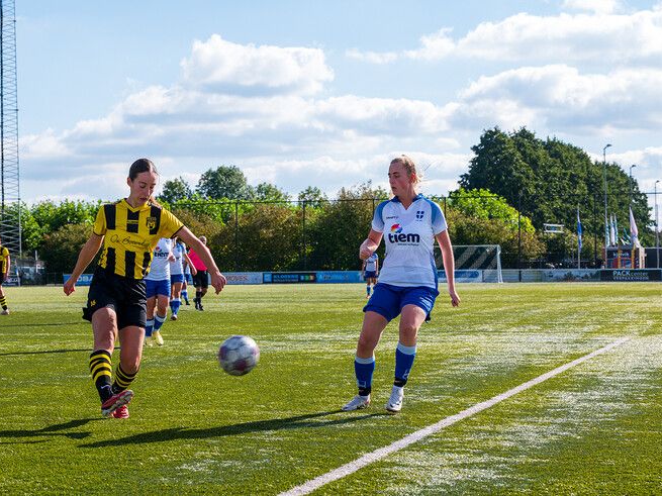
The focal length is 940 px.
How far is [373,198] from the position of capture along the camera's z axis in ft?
258

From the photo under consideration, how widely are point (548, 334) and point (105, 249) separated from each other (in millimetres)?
10413

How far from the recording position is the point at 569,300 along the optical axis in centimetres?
3086

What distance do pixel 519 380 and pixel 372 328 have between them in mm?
2723

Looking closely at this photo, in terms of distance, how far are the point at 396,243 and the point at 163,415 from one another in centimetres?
233

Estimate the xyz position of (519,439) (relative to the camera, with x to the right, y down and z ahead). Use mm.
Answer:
(1279, 1300, 6351)

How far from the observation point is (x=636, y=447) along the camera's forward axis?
6.07 m

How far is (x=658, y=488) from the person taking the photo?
4.94 m

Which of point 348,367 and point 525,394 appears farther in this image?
point 348,367

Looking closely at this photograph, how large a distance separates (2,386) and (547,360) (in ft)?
21.1

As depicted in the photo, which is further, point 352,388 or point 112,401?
point 352,388

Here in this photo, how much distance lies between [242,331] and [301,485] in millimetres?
12499

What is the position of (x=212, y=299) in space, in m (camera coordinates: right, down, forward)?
(-4.30, 1.88, 34.07)

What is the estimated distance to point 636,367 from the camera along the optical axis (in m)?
10.8

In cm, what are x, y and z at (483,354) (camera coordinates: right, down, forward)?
(204, 142, 1253)

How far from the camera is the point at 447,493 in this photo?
16.0 ft

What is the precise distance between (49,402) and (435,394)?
11.3ft

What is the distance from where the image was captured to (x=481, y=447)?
20.0 ft

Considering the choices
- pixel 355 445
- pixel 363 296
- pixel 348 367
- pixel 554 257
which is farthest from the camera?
pixel 554 257

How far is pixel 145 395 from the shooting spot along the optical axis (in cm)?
860

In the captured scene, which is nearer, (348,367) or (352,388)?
(352,388)

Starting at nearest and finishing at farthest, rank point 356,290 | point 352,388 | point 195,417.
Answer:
point 195,417 < point 352,388 < point 356,290

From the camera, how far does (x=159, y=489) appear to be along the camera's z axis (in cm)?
498
